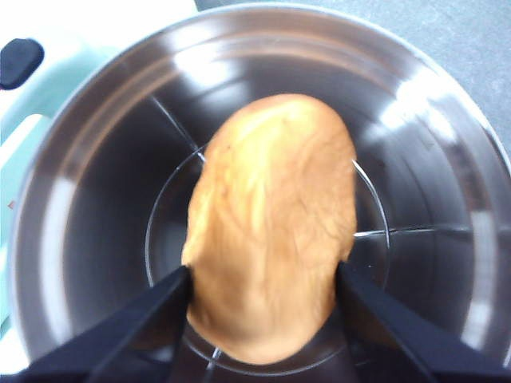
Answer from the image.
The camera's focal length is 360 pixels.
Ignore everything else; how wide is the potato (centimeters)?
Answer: ~5 cm
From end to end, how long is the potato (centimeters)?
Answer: ~8 cm
